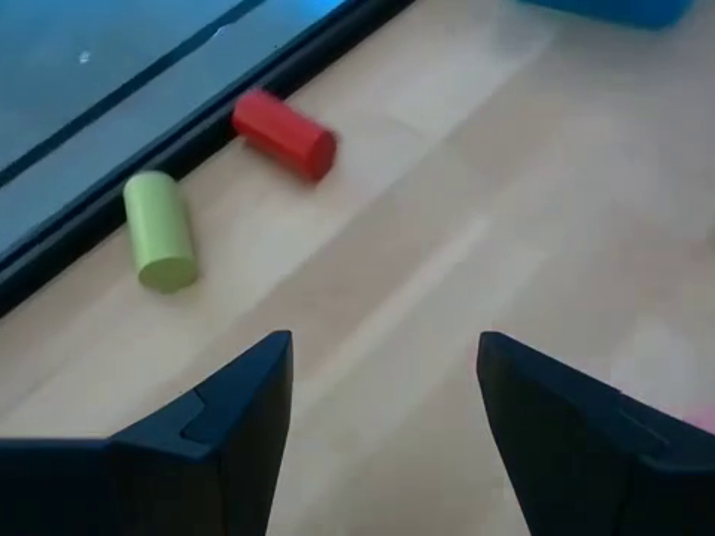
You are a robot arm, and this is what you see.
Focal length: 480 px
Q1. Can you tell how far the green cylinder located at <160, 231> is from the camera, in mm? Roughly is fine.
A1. It's 241 mm away.

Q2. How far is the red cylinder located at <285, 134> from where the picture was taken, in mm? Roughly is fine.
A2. Depth: 268 mm.

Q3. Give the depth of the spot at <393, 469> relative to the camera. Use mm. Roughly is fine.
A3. Roughly 206 mm from the viewpoint.

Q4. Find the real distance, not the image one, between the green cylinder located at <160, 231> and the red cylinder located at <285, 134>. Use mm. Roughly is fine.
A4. Somewhere around 86 mm.

